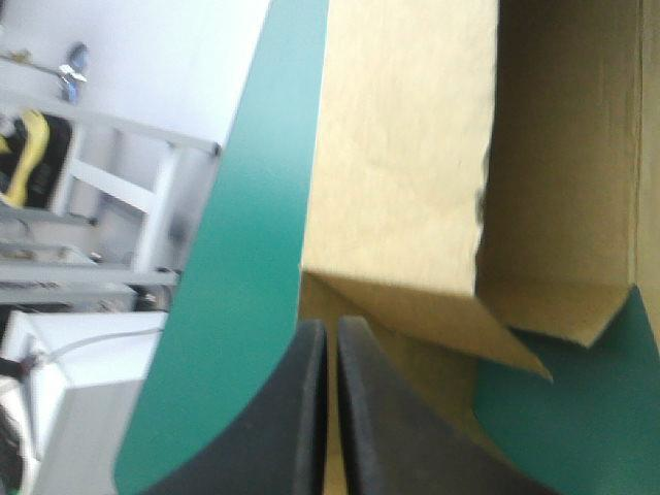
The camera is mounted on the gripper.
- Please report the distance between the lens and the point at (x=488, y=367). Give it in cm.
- 37.2 centimetres
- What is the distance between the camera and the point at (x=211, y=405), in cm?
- 58.7 centimetres
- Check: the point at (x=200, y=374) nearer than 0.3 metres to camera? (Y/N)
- N
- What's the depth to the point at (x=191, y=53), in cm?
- 237.6 centimetres
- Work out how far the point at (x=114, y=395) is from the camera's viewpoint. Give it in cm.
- 140.8 centimetres
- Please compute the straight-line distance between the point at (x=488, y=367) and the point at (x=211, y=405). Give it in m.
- 0.345 metres
